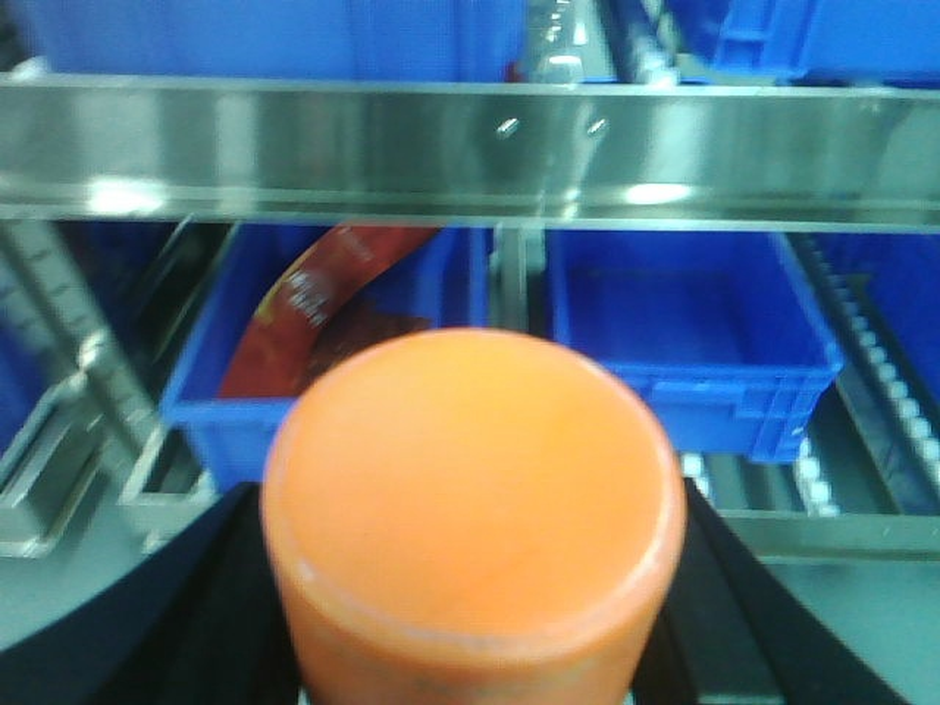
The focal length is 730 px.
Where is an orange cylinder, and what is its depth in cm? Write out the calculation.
Location: (472, 500)
Edge pixels: (262, 516), (685, 516)
Apparent size = 685 - 262 = 423 px
Actual size ≈ 4.8 cm
Depth = focal length × actual size / apparent size = 730 × 4.8 / 423 = 8.3 cm
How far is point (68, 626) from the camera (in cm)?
7.3
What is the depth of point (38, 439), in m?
1.006
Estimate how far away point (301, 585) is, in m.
0.076
